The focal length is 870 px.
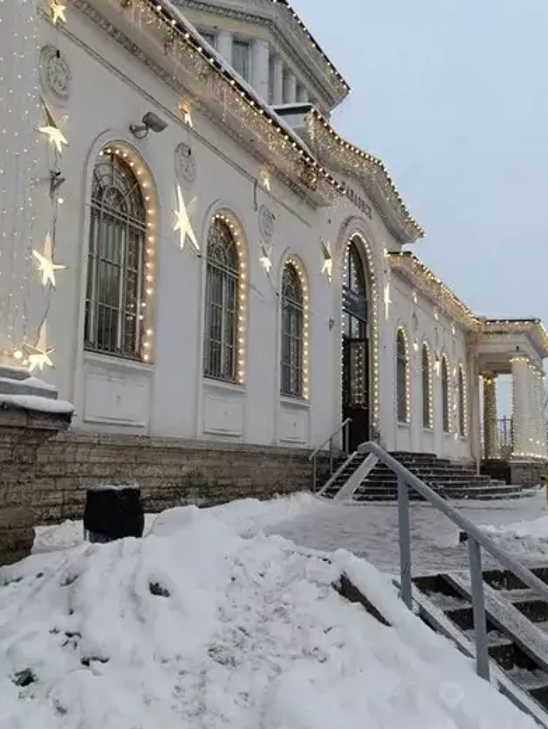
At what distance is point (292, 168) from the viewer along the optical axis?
14.8 metres

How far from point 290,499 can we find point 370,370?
640cm

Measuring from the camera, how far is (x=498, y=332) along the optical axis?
31305 millimetres

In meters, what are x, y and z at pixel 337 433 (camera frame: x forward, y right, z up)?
(16.76, 1.22, -1.33)

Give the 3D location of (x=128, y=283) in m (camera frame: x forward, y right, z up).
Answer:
(10.74, -1.78, 0.99)

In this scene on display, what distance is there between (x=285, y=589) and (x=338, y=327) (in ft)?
41.1

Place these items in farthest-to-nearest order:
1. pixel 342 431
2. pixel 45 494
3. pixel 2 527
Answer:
pixel 342 431 → pixel 45 494 → pixel 2 527

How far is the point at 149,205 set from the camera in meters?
11.1

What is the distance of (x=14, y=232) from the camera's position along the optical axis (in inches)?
236

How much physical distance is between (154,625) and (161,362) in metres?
6.78

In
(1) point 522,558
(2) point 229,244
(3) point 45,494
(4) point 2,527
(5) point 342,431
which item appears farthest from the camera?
(5) point 342,431

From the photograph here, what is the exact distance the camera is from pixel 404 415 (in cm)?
2251

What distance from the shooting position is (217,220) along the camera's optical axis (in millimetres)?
13010

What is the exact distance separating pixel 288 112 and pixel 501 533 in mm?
10659

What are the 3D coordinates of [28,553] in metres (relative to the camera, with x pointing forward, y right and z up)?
(5.86, -1.61, -1.24)

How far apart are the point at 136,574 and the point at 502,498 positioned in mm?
14624

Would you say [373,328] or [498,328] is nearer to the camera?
[373,328]

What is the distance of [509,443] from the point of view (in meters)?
35.4

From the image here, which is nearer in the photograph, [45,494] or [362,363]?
[45,494]

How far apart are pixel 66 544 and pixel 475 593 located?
390 centimetres

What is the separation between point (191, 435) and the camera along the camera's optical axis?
11.7 meters

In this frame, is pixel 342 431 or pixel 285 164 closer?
pixel 285 164

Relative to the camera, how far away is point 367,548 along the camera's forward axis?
25.7 feet
